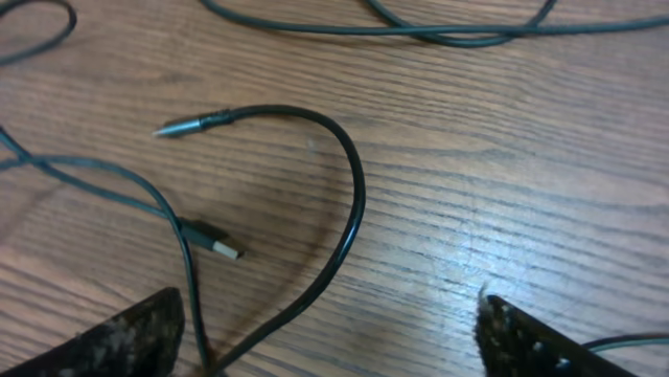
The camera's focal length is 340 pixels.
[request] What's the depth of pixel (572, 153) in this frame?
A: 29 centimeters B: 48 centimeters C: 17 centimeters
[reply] C: 17 centimeters
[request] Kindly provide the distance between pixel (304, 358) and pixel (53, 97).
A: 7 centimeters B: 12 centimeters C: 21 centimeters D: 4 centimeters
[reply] C: 21 centimeters
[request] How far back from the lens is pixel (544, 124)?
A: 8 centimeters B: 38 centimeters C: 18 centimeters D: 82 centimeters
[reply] C: 18 centimeters
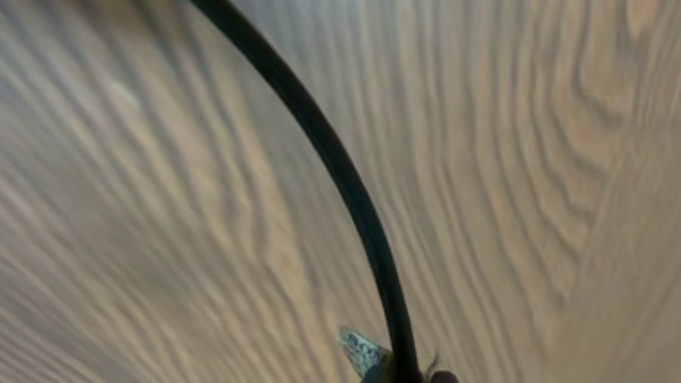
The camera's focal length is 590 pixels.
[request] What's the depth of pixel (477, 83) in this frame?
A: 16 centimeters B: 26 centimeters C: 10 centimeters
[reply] A: 16 centimeters
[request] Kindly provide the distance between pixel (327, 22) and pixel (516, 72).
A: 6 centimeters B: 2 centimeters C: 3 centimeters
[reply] A: 6 centimeters
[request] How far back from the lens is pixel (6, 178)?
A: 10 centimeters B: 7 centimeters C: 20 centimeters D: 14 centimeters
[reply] D: 14 centimeters
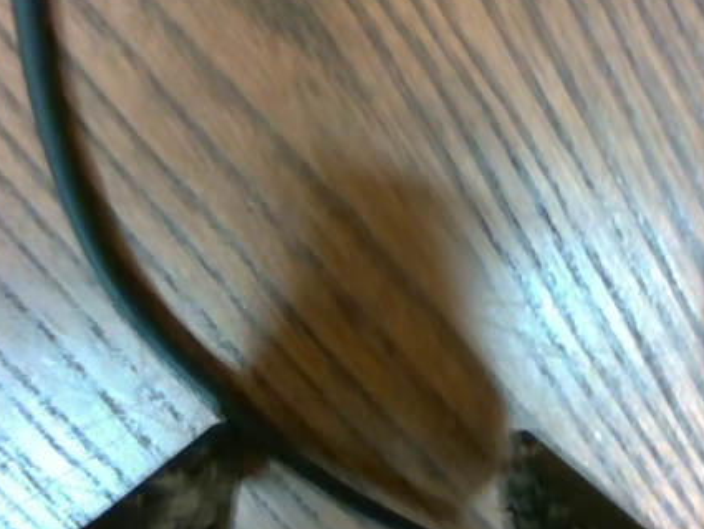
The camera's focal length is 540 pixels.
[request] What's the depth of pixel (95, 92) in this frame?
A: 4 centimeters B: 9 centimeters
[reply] B: 9 centimeters
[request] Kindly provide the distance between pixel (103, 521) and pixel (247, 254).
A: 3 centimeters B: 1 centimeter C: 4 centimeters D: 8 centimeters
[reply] C: 4 centimeters
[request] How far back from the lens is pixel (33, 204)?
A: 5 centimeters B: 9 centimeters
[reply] B: 9 centimeters
